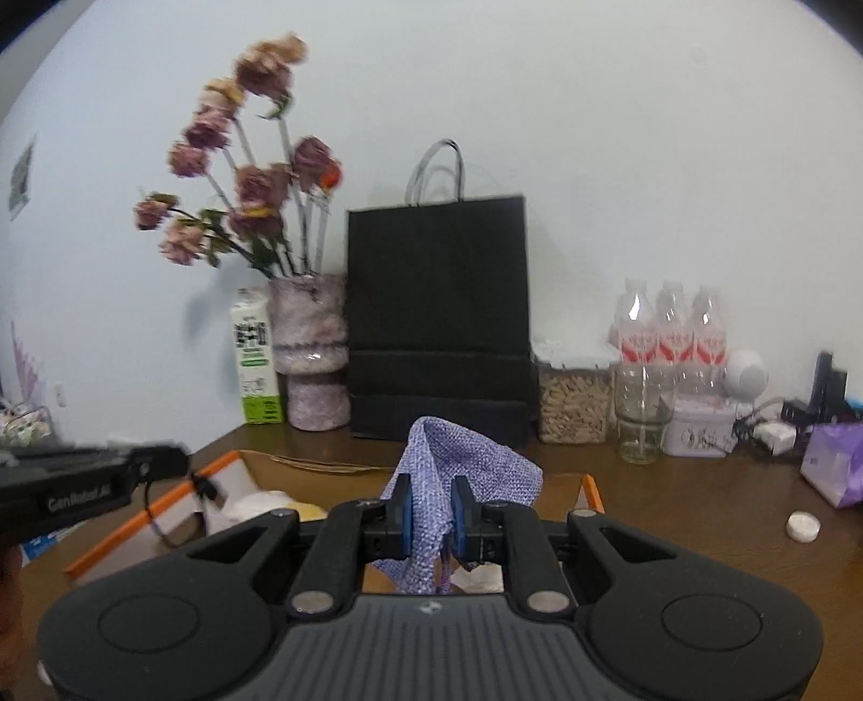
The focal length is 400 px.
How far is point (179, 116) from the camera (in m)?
0.636
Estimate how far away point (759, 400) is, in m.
0.506
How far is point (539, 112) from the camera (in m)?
0.499
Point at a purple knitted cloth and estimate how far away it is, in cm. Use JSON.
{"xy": [463, 459], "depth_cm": 15.7}
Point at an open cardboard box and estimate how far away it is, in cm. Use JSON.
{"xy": [162, 507], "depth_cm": 26.0}
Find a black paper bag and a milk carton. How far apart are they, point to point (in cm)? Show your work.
Black paper bag: at (437, 318), depth: about 52.0 cm
Milk carton: at (257, 359), depth: about 62.3 cm
Difference across the image: about 30.1 cm
Depth difference = 62.3 - 52.0 = 10.3 cm
Distance = sqrt(difference across the image^2 + depth difference^2) = sqrt(30.1^2 + 10.3^2) = 31.8 cm
